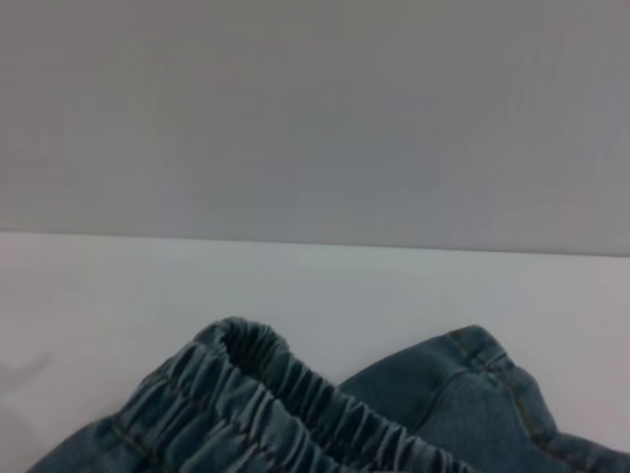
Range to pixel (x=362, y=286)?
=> 37.1 cm
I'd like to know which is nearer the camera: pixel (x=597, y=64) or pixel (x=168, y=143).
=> pixel (x=597, y=64)
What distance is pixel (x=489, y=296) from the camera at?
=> 35.3 cm
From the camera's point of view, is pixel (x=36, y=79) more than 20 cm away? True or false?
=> true
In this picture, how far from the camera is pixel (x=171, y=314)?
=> 36.7 cm
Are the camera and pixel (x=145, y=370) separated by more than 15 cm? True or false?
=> true
